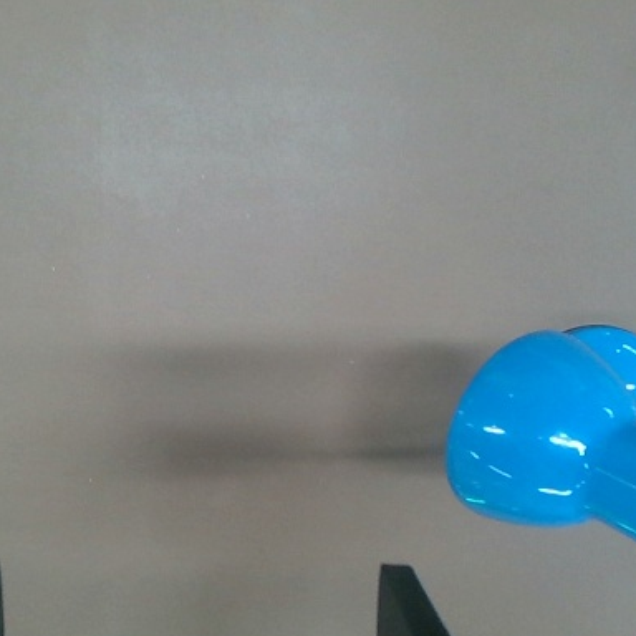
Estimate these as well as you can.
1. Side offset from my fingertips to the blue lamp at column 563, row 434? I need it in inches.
7.0 in right.
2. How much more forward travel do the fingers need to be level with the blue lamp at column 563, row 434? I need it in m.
About 0.159 m along the axis.
